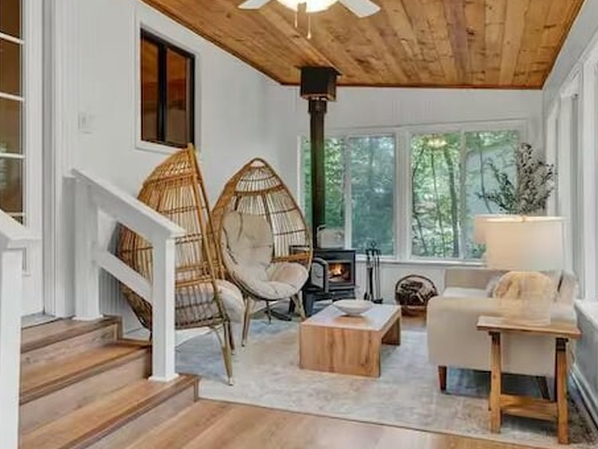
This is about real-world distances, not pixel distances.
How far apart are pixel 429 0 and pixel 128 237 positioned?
8.67 feet

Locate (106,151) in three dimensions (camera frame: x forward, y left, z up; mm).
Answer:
(3944, 1383, 527)

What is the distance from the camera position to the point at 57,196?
351cm

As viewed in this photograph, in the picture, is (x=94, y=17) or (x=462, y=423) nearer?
(x=462, y=423)

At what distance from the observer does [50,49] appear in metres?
3.46

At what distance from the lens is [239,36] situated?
16.8 ft

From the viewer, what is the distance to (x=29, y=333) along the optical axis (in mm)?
3055

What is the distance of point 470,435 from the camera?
2.89 metres

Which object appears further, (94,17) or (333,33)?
(333,33)

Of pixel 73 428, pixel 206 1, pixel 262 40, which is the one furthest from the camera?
pixel 262 40

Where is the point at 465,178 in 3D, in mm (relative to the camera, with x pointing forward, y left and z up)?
(6353, -1916, 527)

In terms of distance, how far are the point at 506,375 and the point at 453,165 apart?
3107 mm

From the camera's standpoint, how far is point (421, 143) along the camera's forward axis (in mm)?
6545

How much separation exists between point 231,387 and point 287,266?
1.81m

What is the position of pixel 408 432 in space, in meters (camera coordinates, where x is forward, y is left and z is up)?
(2.93, -0.58, -1.09)

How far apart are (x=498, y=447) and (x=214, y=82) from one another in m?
4.12

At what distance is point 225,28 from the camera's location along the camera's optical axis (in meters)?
4.90

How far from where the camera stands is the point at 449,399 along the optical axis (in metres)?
3.40

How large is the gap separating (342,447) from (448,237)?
4.09 meters

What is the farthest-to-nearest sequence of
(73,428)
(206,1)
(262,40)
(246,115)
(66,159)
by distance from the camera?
(246,115)
(262,40)
(206,1)
(66,159)
(73,428)

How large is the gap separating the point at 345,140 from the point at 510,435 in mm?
4520

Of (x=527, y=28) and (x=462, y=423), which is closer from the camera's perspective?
(x=462, y=423)

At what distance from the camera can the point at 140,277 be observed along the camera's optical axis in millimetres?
3406
